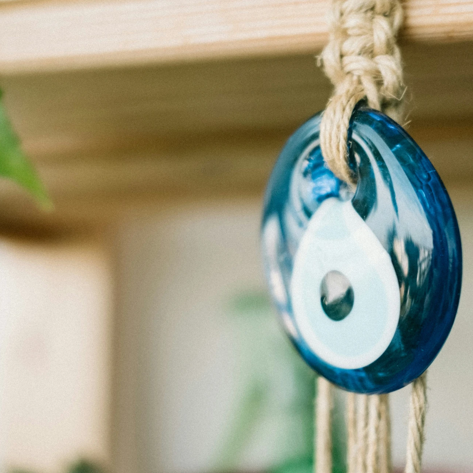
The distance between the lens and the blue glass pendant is 21.2 cm.
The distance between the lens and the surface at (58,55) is 26.2 cm.
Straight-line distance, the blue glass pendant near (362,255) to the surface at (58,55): 11.9 cm.
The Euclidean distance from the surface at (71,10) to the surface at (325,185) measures 10.2 cm.
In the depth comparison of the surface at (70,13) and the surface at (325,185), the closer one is the surface at (325,185).
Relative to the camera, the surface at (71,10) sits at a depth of 26.1 cm.
